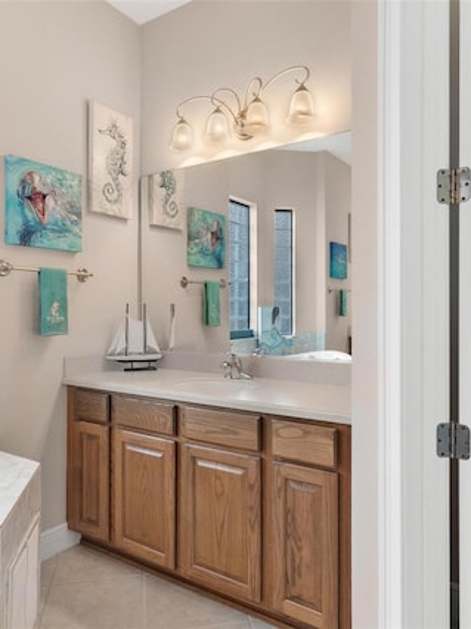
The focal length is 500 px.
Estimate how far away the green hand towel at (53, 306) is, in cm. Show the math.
Endpoints: (52, 268), (53, 336)
Physical span: about 33.6 cm
Apparent span = sqrt((53 - 52)^2 + (336 - 268)^2) = 68 px
Distance from the camera = focal length * physical span / apparent span = 500 * 33.6 / 68 = 247.1 cm
